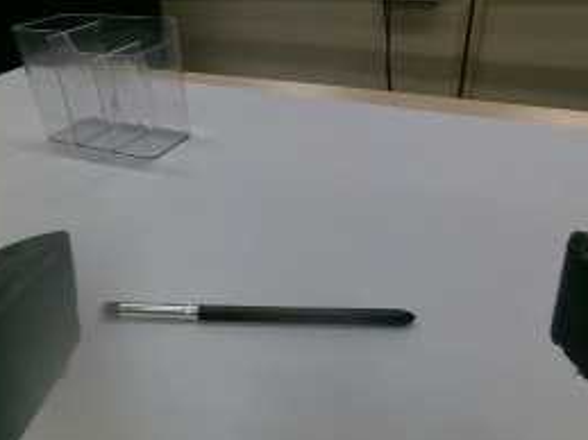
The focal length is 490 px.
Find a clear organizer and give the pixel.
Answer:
[107,85]

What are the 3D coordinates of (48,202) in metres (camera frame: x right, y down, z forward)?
(-0.175, -0.012, 0.341)

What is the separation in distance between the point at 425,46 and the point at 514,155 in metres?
1.206

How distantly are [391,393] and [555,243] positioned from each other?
14.5cm

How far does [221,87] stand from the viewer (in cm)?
54.2

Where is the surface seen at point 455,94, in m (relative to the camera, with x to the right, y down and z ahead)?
(0.484, -0.380, 1.507)

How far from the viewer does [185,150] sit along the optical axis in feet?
1.331

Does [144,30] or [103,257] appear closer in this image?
[103,257]

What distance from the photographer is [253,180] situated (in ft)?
1.175

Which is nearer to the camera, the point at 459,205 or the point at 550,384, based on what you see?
the point at 550,384

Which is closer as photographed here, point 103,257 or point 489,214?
point 103,257

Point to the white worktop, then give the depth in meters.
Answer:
(473, 202), 0.321 meters

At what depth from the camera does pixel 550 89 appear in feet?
4.642

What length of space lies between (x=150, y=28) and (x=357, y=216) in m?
0.235

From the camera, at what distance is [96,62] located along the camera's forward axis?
363mm

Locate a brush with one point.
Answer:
(259, 314)

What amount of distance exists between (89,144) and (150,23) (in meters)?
0.114

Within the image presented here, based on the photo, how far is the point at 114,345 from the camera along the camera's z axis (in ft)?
0.748

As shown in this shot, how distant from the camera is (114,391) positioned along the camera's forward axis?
20.6 cm

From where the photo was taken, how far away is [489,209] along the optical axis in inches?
12.34
